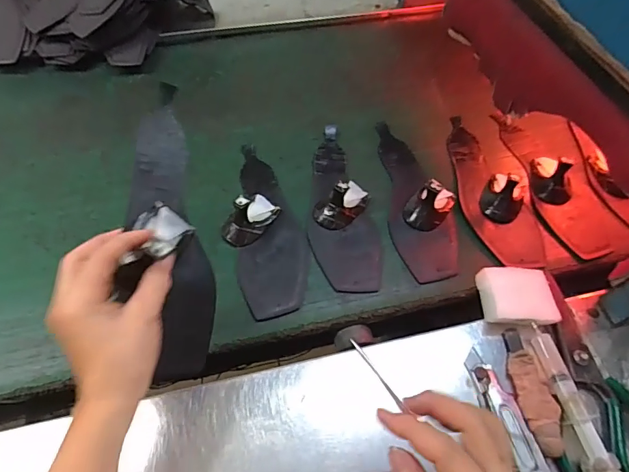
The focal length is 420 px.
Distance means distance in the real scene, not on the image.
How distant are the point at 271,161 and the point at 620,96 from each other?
1.306ft

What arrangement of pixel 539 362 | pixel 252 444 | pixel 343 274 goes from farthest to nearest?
pixel 343 274 → pixel 539 362 → pixel 252 444

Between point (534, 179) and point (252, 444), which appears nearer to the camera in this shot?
point (252, 444)

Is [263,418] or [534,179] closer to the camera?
[263,418]

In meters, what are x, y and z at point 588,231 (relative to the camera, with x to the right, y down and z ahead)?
(0.341, -0.006, 0.529)

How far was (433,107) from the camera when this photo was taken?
26.35 inches

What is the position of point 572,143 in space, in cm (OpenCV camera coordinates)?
(37.8, -13.5, 62.1)

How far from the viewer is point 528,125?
2.155 feet

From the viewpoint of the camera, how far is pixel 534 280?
1.472 ft

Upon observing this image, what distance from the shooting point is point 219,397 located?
40.1 cm

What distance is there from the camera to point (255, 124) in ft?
2.073

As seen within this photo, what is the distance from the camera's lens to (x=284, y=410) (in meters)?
0.396

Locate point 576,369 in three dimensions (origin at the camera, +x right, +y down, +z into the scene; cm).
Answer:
(25.3, 12.9, 41.1)

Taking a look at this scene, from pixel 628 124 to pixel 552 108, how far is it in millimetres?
102

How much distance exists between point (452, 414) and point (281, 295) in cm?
24.1

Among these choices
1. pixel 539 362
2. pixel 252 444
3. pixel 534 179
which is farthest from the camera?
pixel 534 179

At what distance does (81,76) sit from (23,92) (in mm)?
90

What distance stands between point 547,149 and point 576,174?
0.059m

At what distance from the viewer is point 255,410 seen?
39.6cm

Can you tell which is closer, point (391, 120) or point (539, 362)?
point (539, 362)

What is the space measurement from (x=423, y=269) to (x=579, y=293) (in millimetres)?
170

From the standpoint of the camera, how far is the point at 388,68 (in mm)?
728

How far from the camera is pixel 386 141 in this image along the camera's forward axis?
620 mm
